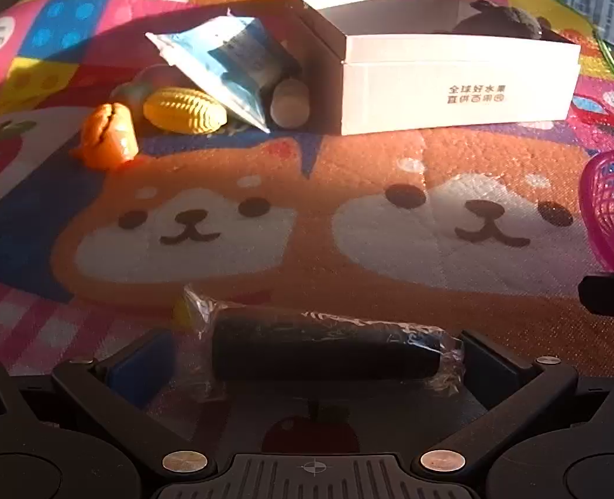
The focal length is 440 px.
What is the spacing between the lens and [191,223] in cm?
21.4

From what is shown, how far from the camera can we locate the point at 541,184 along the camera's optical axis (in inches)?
9.40

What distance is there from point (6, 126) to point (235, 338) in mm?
344

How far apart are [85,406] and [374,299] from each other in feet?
0.409

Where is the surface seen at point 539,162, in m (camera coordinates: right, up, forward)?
(0.154, 0.056, 0.258)

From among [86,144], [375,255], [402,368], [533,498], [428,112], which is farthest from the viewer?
[428,112]

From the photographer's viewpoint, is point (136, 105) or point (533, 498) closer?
point (533, 498)

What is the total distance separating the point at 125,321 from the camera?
0.549 ft

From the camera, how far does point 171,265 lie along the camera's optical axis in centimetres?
19.2

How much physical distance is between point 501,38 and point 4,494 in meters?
0.325

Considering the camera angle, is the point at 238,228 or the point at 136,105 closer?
the point at 238,228

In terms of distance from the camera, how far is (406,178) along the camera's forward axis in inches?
9.55

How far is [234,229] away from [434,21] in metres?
0.362

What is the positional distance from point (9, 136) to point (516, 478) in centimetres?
39.7

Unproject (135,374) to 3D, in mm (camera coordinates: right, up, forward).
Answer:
(-46, -34, 108)

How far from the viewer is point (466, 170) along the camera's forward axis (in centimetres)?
24.9

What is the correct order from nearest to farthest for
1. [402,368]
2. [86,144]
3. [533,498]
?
[533,498] → [402,368] → [86,144]

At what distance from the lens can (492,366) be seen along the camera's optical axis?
4.31 inches

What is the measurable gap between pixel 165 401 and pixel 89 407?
0.218ft

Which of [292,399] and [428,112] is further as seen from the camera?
[428,112]

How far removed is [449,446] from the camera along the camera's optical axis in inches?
2.63

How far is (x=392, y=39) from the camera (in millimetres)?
240

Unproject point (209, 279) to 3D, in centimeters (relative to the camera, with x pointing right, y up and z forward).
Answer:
(-4.2, -1.3, 18.6)
